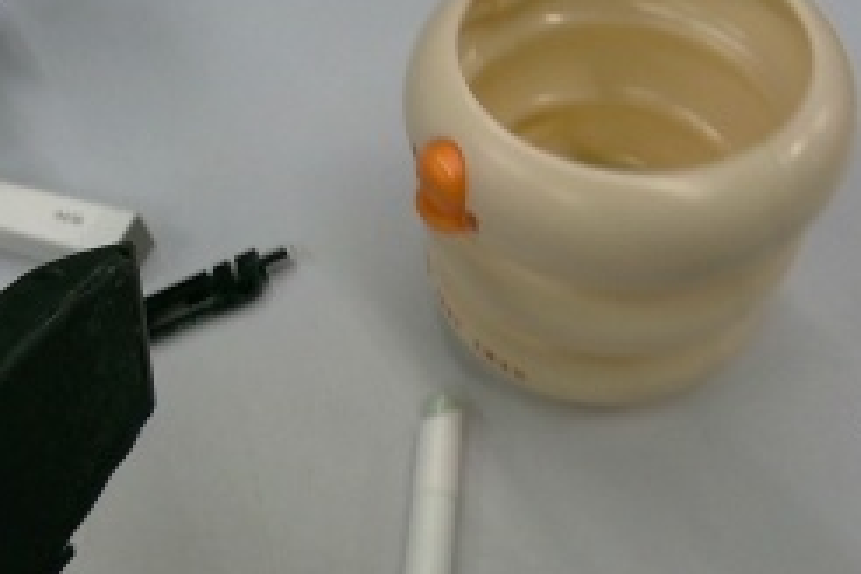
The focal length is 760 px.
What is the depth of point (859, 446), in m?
0.211
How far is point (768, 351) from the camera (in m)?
0.229
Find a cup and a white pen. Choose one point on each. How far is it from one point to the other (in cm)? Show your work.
Cup: pixel (635, 103), depth: about 22.6 cm
White pen: pixel (439, 442), depth: about 21.4 cm
Offset across the image: about 11.3 cm
Depth offset = 22.6 - 21.4 = 1.2 cm
Total distance = sqrt(offset across the image^2 + depth offset^2) = sqrt(11.3^2 + 1.2^2) = 11.4 cm
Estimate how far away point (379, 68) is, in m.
0.311
